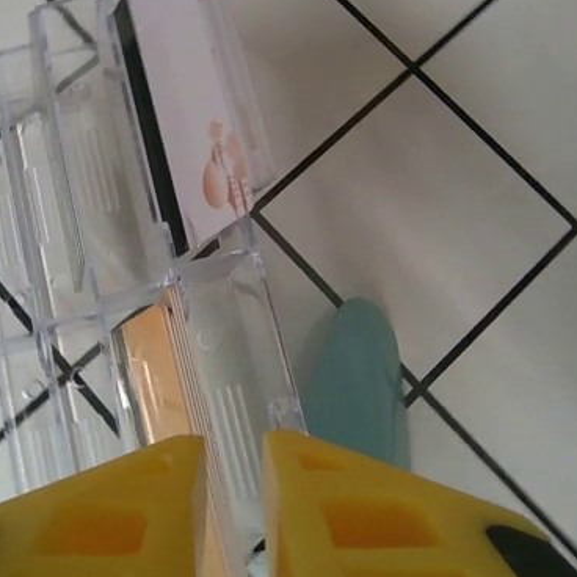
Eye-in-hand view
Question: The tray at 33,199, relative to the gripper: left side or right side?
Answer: left

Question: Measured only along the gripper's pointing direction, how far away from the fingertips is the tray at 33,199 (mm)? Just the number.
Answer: 172

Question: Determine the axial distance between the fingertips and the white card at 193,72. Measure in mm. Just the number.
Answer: 98

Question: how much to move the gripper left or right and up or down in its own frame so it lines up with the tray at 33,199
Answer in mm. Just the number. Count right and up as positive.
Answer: -82, -30

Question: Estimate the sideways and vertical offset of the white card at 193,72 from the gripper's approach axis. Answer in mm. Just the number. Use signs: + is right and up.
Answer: -10, 38

